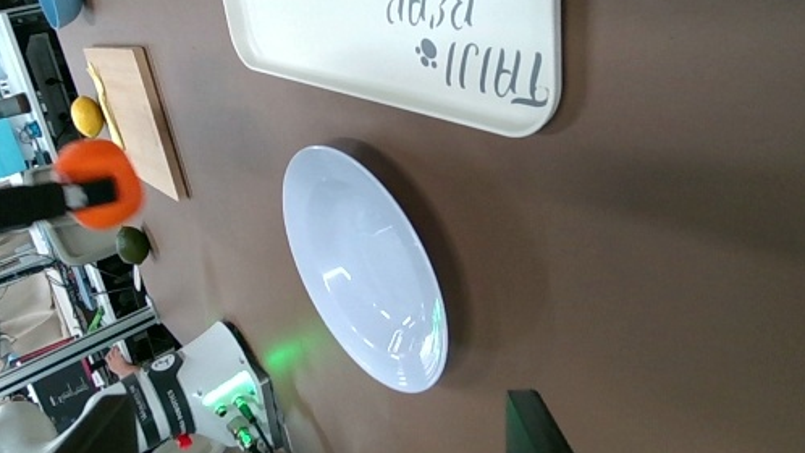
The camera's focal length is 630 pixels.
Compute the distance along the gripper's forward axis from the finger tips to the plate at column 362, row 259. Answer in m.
0.392 metres
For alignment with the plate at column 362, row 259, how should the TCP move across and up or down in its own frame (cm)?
1.3 centimetres right, then 6.4 centimetres down
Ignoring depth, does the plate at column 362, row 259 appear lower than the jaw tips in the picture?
no
